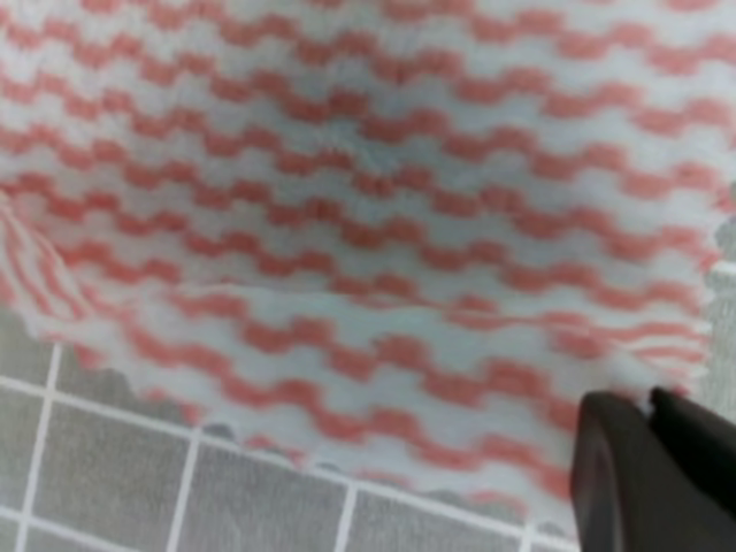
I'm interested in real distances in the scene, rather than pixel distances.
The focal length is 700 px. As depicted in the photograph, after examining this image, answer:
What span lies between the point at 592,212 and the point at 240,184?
0.305 ft

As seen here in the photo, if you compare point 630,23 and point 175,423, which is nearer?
point 630,23

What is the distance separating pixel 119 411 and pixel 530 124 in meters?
0.139

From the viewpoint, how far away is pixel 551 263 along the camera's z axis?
178 mm

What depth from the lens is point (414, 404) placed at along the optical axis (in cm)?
16.1

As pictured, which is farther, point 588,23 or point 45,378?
point 45,378

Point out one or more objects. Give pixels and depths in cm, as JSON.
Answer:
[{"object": "towel", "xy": [378, 230], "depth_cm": 18.6}]

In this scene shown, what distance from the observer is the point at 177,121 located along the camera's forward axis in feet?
0.640

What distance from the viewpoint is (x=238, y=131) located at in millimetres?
192

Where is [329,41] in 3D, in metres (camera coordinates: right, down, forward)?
(-0.007, -0.067, 0.186)

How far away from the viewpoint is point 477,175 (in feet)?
0.592

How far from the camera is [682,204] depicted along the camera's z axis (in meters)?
0.172

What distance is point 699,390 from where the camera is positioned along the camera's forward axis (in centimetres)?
17.2

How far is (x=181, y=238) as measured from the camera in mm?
196

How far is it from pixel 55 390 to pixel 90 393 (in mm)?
11

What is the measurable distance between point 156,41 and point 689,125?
0.141 m

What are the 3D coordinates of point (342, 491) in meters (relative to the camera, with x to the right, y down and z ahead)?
(-0.004, 0.054, 0.192)
